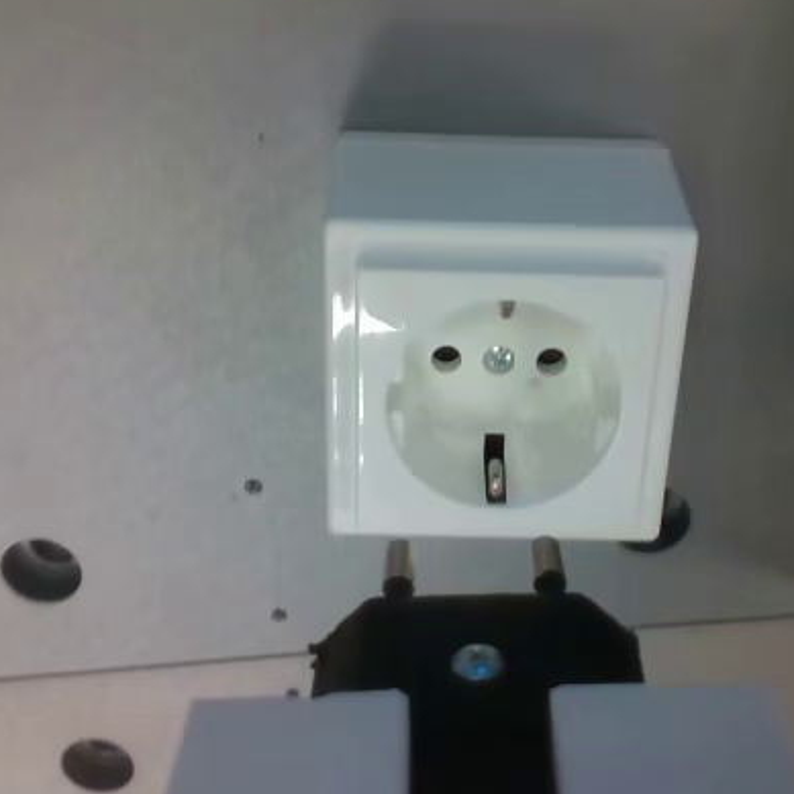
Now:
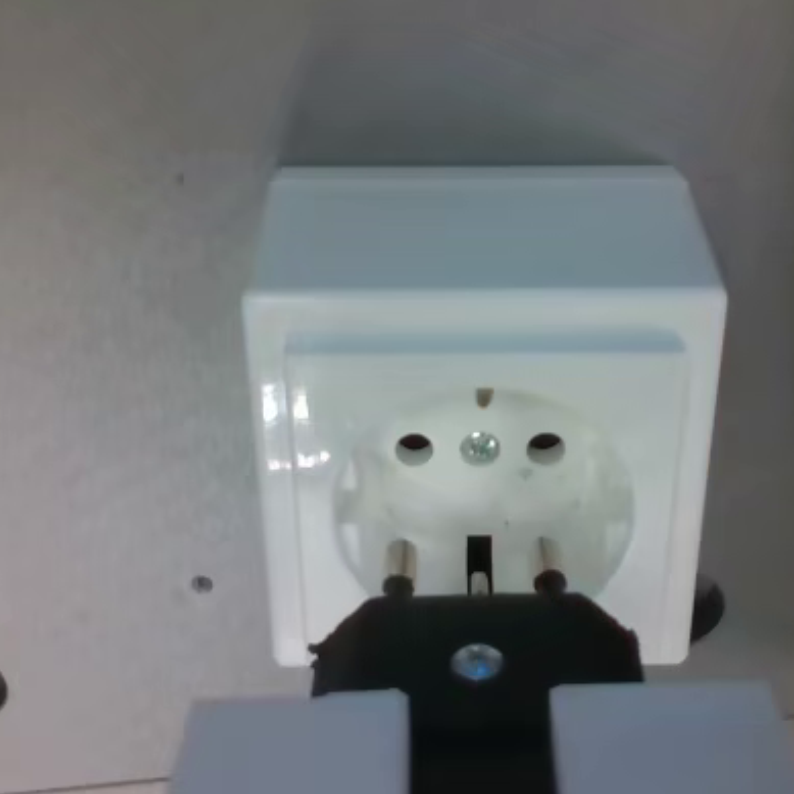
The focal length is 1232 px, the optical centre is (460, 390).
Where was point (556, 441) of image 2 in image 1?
[559, 357]
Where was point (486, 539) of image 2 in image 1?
[500, 437]
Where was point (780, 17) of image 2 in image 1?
[748, 25]
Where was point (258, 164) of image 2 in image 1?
[325, 126]
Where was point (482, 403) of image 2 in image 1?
[505, 314]
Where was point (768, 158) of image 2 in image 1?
[736, 138]
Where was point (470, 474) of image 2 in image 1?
[490, 382]
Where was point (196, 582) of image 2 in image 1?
[249, 485]
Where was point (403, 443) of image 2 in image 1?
[437, 355]
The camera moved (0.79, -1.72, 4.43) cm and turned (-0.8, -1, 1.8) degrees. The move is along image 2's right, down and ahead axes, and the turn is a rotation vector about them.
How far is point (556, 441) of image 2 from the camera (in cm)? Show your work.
In image 1: (559, 357)
Lens distortion: small
With the camera's turn undone = (559, 357) rotated by (0.8, 1, -1.8) degrees = (579, 336)
Parallax in y = 336 - 441 = -105 px
Pixels from centre = 336 - 390 = -54 px
Depth = (focal length · move down - pixels from centre · move ahead) / parallax = (1232 · (-1.72) - (-54) · 4.43) / (-105) = (-2119.04 - (-239.22)) / (-105) = -1879.82 / (-105) = 17.9 cm
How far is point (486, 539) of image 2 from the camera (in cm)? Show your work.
In image 1: (500, 437)
Lens distortion: small
With the camera's turn undone = (500, 437) rotated by (0.8, 1, -1.8) degrees = (523, 418)
Parallax in y = 418 - 539 = -121 px
Pixels from centre = 418 - 390 = 28 px
Depth = (focal length · move down - pixels from centre · move ahead) / parallax = (1232 · (-1.72) - 28 · 4.43) / (-121) = (-2119.04 - 124.04) / (-121) = -2243.08 / (-121) = 18.5 cm
